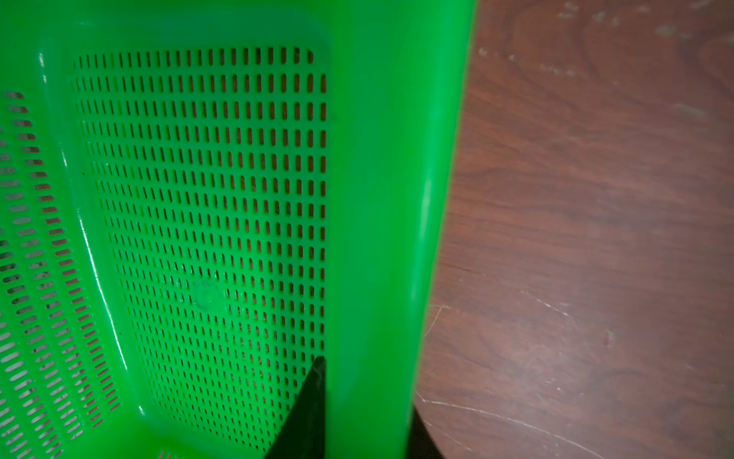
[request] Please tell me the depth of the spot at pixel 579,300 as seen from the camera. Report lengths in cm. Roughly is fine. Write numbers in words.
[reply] Thirteen centimetres
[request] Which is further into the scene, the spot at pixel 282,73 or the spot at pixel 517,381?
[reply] The spot at pixel 517,381
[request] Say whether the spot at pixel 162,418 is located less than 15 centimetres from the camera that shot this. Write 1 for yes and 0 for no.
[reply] 0
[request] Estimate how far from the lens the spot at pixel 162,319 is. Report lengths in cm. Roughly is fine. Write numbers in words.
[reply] Nineteen centimetres
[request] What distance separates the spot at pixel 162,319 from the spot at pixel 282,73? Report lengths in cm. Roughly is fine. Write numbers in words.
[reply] Nineteen centimetres
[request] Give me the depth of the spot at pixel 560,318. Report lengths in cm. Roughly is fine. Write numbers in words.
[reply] Thirteen centimetres
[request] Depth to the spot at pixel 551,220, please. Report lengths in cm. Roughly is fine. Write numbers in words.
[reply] Twelve centimetres
